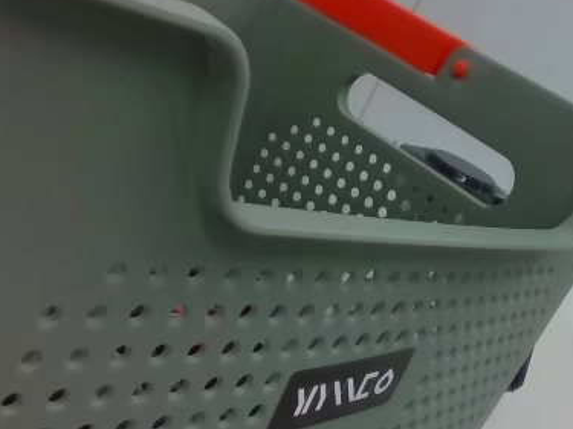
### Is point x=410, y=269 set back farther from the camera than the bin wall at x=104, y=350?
Yes

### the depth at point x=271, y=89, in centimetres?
It's roughly 50.1 cm from the lens.

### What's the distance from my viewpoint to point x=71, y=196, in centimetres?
Close to 16.5 cm.

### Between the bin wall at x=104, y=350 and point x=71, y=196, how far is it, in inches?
Best guess: 1.6 in.

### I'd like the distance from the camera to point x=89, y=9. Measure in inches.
It's roughly 5.6 in from the lens.

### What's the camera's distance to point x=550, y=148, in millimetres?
It's roughly 412 mm from the lens.

